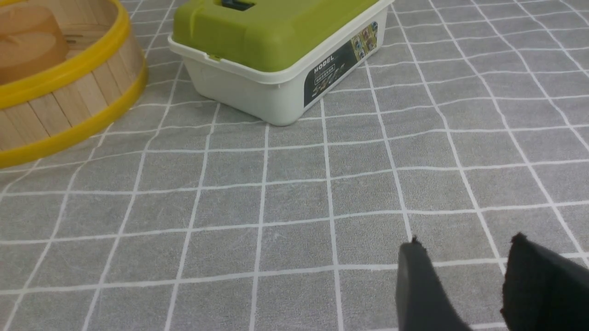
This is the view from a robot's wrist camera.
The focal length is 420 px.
<question>How far does the camera sit from the basket at x=69, y=100, in cm?</question>
<answer>35.8 cm from the camera.</answer>
<question>Point x=94, y=96 — depth, in cm?</question>
<answer>I'd estimate 37.5 cm.</answer>
<question>Need depth of point x=109, y=164 from the camera. Measure in cm.</question>
<answer>About 34.8 cm.</answer>
<question>How far into the scene is point x=68, y=284, counting from the camera, in cm?</question>
<answer>Roughly 26.2 cm from the viewpoint.</answer>
<question>Point x=286, y=271 is less than 40 cm from camera, true? Yes or no?</question>
<answer>Yes.</answer>
<question>Find the depth of point x=59, y=316. Measure in cm.</question>
<answer>Roughly 24.6 cm.</answer>
<question>Does point x=407, y=119 sit beyond the 70 cm mark from the camera? Yes or no?</question>
<answer>No.</answer>
